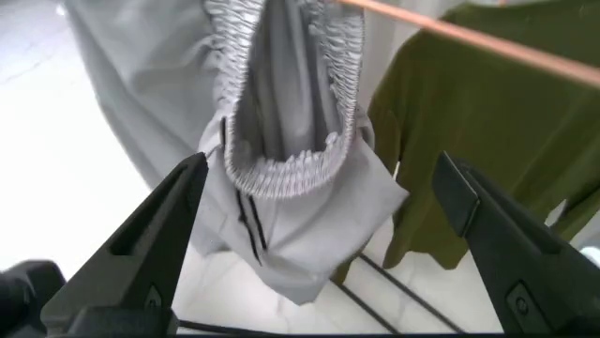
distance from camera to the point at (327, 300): 1.06 m
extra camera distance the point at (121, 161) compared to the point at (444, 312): 0.47 m
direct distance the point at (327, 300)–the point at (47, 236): 1.14 m
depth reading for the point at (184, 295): 1.06 m
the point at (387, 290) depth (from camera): 1.07 m
